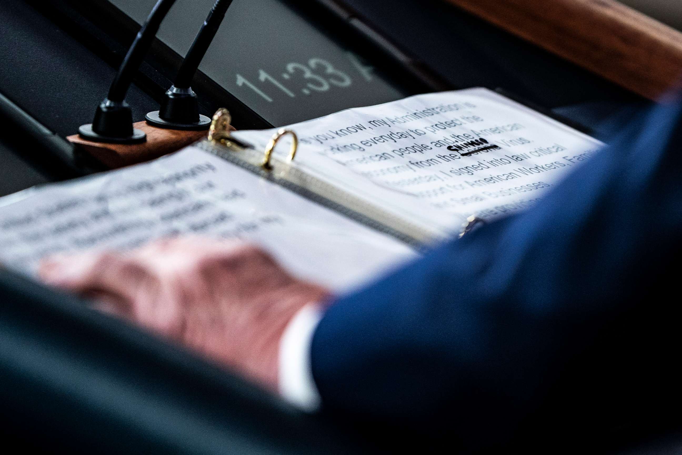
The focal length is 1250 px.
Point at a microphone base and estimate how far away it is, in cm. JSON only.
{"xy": [112, 140], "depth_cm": 93.7}
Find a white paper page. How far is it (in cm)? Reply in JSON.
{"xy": [425, 159], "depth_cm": 93.2}
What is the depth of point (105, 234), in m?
0.70
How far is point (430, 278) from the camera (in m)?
0.58
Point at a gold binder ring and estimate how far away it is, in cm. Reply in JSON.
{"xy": [274, 143], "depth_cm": 84.4}
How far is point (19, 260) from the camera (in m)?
0.67
